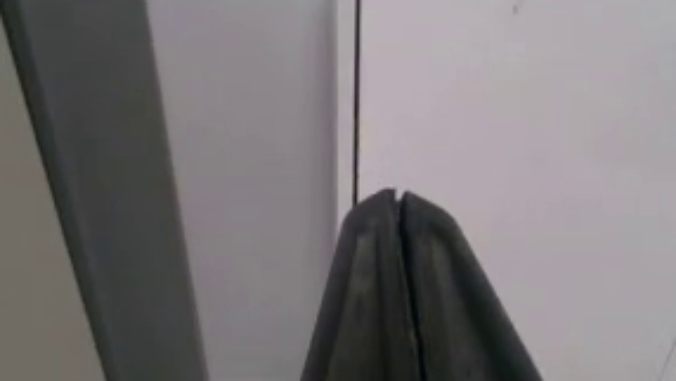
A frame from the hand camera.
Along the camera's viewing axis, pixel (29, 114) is 45 cm out.
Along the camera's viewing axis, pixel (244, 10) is 69 cm out.
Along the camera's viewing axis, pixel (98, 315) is 53 cm out.
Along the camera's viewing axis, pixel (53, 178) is 47 cm out.
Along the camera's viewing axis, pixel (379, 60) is 41 cm out.
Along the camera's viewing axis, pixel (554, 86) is 42 cm out.
